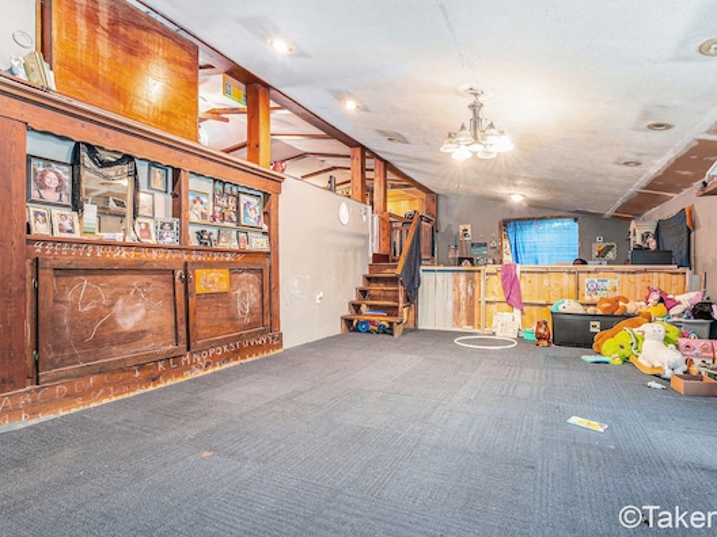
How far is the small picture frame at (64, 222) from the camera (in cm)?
276.8
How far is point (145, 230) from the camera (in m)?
3.32
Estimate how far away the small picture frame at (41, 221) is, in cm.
263.5
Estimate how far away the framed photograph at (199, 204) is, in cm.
387.5
